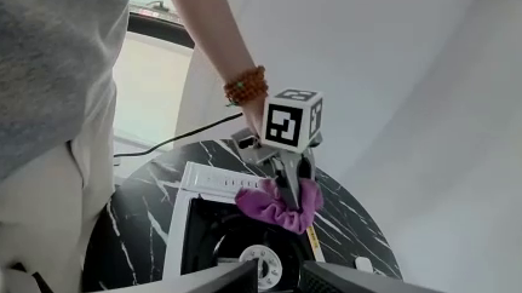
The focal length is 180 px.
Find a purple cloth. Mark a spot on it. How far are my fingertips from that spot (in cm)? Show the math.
Where the fingertips would meet: pixel (267, 258), depth ≈ 10.7 cm
Purple cloth: pixel (262, 205), depth ≈ 30.9 cm
Forward = object depth − fingertip depth = 30.9 − 10.7 = 20.2 cm
Right of the fingertips ≈ -2.2 cm
Down from the fingertips ≈ 0.2 cm
Distance = √(forward² + right² + down²) = √(20.2² + (-2.2)² + 0.2²) = 20.3 cm
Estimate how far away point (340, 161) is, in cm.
114.2
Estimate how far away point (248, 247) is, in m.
0.265
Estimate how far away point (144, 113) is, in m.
0.996
